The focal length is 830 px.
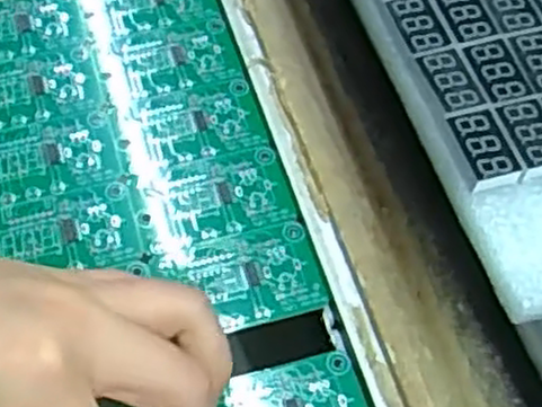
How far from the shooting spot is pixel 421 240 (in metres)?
0.313

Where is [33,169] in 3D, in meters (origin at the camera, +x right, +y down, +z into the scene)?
(-0.097, -0.014, 0.333)

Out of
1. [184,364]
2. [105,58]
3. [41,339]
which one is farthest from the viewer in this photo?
[105,58]

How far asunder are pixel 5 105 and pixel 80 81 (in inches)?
1.33

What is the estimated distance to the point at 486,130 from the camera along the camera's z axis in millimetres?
245

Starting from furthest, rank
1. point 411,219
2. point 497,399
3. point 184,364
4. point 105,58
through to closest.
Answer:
point 105,58
point 411,219
point 497,399
point 184,364

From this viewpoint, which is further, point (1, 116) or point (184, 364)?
point (1, 116)

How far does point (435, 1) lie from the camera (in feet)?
0.877

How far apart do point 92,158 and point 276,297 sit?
0.096 m

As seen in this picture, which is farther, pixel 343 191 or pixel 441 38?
pixel 343 191

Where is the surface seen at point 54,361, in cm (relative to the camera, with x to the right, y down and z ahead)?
(-5.9, 4.3, 22.5)

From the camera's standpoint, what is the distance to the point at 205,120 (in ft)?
1.146

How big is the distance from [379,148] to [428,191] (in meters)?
0.027

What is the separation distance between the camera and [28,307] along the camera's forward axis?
23.6 centimetres

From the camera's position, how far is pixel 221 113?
0.351 m

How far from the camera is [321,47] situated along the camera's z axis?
36.1 centimetres

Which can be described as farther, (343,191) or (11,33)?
(11,33)

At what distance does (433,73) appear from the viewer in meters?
0.254

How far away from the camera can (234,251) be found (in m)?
0.320

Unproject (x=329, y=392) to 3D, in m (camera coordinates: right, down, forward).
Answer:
(0.020, 0.066, 0.294)

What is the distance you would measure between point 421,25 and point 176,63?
5.33 inches

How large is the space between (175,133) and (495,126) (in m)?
0.147

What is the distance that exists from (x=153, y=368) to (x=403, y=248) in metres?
0.112
